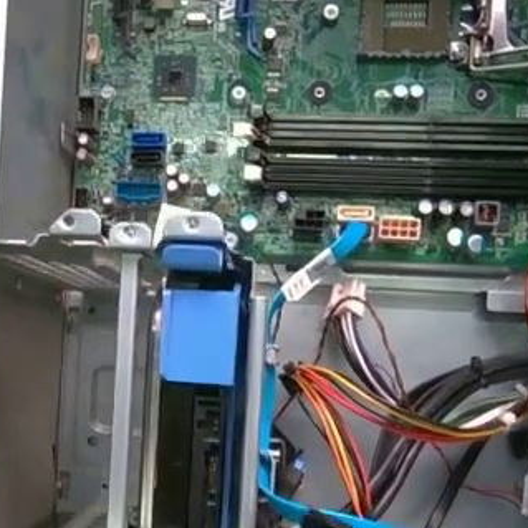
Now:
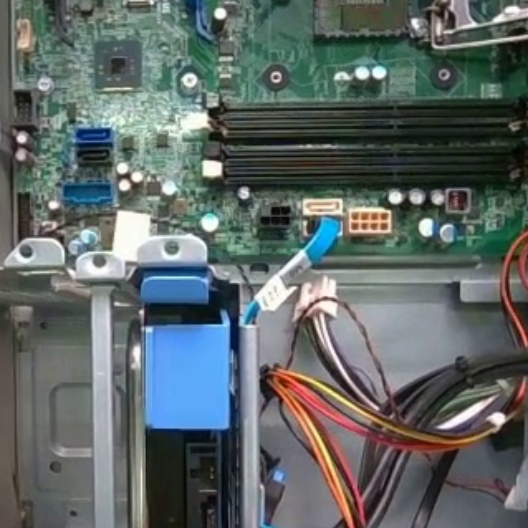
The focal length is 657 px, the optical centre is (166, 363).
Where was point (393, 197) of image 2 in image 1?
[423, 207]
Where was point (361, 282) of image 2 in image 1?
[391, 287]
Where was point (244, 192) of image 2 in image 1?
[281, 196]
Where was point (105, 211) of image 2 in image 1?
[153, 207]
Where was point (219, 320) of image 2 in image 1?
[231, 289]
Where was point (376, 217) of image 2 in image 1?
[406, 225]
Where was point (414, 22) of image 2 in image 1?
[454, 45]
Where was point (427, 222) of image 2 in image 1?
[456, 232]
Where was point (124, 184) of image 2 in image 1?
[172, 184]
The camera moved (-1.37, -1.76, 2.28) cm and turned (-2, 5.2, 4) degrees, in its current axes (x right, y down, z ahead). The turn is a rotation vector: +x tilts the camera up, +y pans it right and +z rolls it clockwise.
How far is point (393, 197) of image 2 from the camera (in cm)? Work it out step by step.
Match in image 1: (423, 207)
Lens distortion: small
Corrected for the turn = (423, 207) rotated by (2, -5.2, -4) degrees = (347, 172)
Disparity in x = 347 - 393 = -46 px
Pixels from centre = 347 - 166 = 181 px
Depth = (focal length * move right - pixels from centre * move ahead) / disparity = (657 * (-1.37) - 181 * 2.28) / (-46) = (-900.09 - 412.68) / (-46) = -1312.77 / (-46) = 28.5 cm
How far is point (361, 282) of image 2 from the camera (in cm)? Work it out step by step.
Match in image 1: (391, 287)
Lens distortion: small
Corrected for the turn = (391, 287) rotated by (2, -5.2, -4) degrees = (321, 253)
Disparity in x = 321 - 361 = -40 px
Pixels from centre = 321 - 166 = 155 px
Depth = (focal length * move right - pixels from centre * move ahead) / disparity = (657 * (-1.37) - 155 * 2.28) / (-40) = (-900.09 - 353.4) / (-40) = -1253.49 / (-40) = 31.3 cm
